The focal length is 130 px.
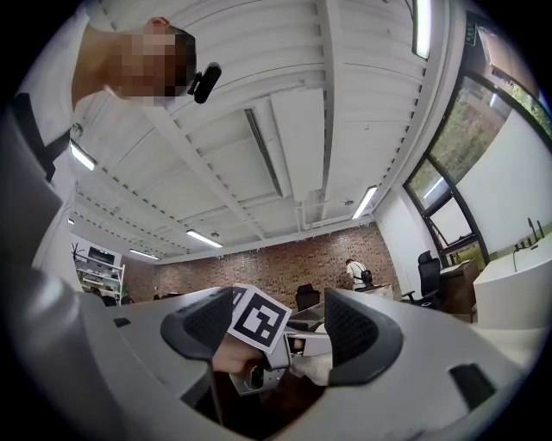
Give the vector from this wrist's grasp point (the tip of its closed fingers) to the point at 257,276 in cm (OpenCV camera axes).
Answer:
(-58.8, 160.3, 354.4)

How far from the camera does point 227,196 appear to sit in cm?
222.9

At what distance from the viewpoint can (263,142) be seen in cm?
127.7

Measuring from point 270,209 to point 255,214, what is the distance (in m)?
0.398

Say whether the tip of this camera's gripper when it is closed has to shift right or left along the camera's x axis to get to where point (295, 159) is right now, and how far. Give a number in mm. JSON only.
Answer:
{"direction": "right", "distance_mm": 229}

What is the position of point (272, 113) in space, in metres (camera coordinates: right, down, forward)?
(-0.045, -1.057, 1.057)

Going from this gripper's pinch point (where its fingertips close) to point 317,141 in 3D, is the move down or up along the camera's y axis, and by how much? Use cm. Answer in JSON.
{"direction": "up", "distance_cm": 97.2}

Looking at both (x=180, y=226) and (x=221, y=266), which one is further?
(x=221, y=266)

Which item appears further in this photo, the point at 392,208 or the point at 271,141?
the point at 392,208

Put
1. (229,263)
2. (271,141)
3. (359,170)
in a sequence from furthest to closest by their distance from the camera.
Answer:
(229,263) → (359,170) → (271,141)

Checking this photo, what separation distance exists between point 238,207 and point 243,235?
1611mm

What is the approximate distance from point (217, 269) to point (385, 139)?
5440 millimetres

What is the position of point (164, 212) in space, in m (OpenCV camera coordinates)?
(-2.639, -0.205, 2.469)

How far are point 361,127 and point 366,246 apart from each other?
10.110ft

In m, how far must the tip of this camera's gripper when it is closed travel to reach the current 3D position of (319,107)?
1.512

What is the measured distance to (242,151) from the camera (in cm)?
165.4

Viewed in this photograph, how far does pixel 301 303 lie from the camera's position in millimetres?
2314

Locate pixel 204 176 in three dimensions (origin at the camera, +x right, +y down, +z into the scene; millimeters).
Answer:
(-1054, -653, 1689)

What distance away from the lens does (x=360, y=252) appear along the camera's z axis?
10.657 feet

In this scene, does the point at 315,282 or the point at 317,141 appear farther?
the point at 315,282

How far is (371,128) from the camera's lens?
1489 millimetres

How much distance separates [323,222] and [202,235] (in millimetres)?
3119

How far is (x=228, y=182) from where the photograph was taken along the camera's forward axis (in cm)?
211.5

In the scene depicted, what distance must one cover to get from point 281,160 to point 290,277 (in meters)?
3.028

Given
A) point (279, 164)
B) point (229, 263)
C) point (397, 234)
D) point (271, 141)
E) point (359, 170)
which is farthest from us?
point (229, 263)

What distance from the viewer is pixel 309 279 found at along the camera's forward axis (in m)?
3.308

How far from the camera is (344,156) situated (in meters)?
1.942
